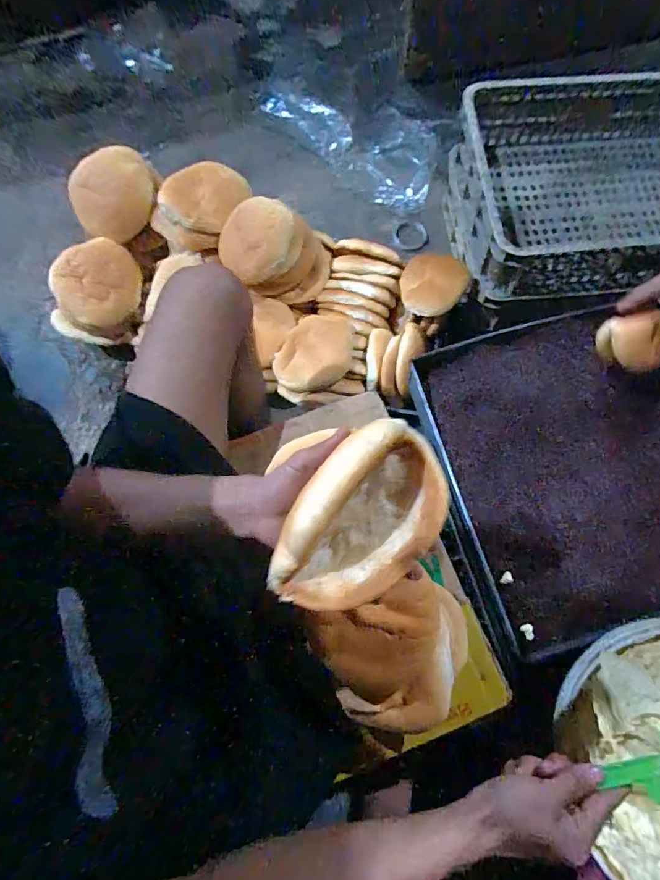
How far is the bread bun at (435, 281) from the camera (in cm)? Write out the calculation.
Edge pixels: (398, 283), (470, 282)
Actual size: about 15.5 cm
Apparent size = sqrt((470 - 398)^2 + (283 - 282)^2) = 72 px
Focal length: about 440 px
Depth = focal length * actual size / apparent size = 440 * 15.5 / 72 = 94.7 cm
